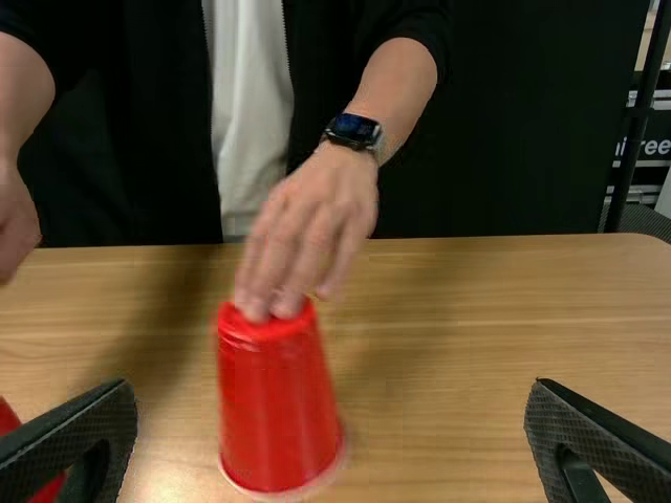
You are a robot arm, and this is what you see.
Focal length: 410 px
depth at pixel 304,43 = 55 centimeters.
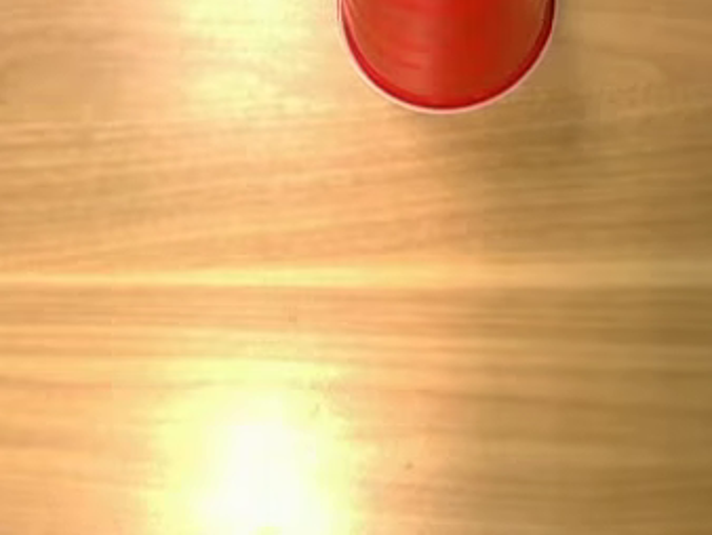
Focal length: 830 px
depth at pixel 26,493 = 36 centimeters.
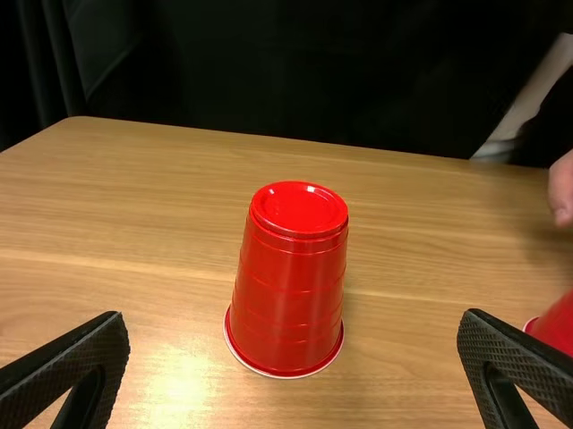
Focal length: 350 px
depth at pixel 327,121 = 64 centimeters.
